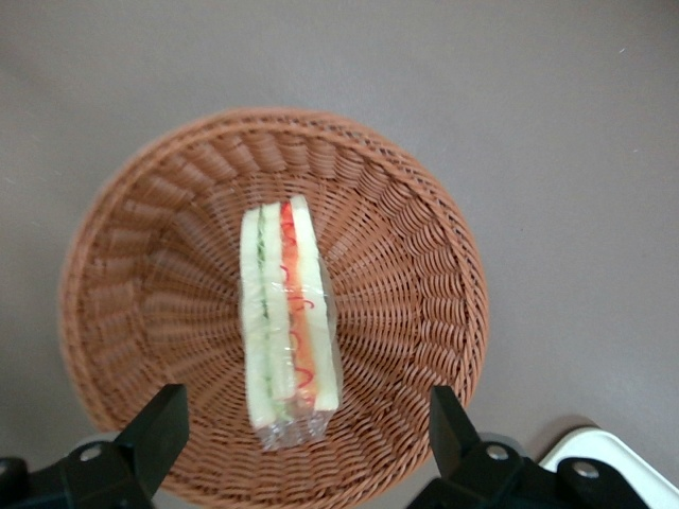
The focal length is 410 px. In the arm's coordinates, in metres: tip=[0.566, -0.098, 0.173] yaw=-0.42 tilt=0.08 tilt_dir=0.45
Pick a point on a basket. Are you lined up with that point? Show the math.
Basket: pixel (150, 285)
Spot straight below the gripper: (314, 342)
Offset right in the image: about -0.126 m
Offset up in the image: about 0.018 m
Image right, in the arm's axes = (cos(yaw), sin(yaw)) = (cos(-0.42), sin(-0.42)) = (0.913, -0.408)
Image up, in the arm's axes = (-sin(yaw), cos(yaw)) = (0.408, 0.913)
Move = offset right * image right + offset up * image up = -0.126 * (0.913, -0.408) + 0.018 * (0.408, 0.913) = (-0.108, 0.068) m
Goal = tip + move = (0.566, -0.098) + (-0.108, 0.068) = (0.458, -0.030) m
Distance to move = sqrt((-0.108)^2 + 0.068^2) = 0.128 m
Lined up (within 0.02 m)? 0.128 >= 0.02, so no
